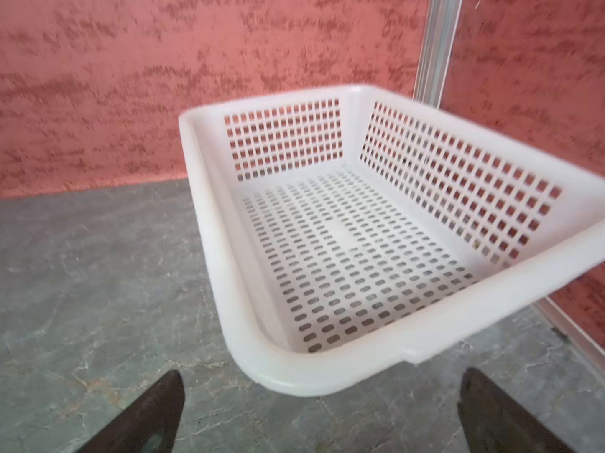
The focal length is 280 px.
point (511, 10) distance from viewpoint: 0.302 metres
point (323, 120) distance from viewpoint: 0.405 metres
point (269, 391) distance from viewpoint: 0.198 metres
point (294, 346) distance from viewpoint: 0.216 metres
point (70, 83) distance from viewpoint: 0.382 metres
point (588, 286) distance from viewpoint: 0.260 metres
